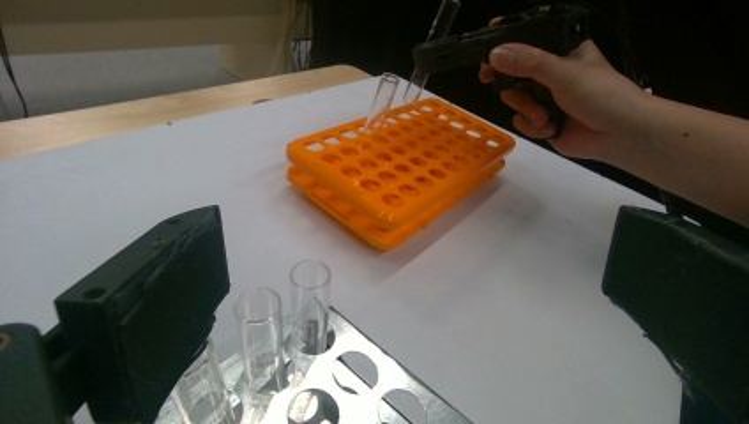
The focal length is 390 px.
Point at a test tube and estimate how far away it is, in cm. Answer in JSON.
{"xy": [310, 271], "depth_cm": 14.5}
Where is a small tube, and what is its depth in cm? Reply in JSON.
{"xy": [389, 80], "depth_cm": 31.0}
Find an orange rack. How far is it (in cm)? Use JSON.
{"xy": [385, 175], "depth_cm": 32.7}
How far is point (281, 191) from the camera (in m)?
0.354
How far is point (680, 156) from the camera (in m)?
0.298
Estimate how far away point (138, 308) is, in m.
0.060
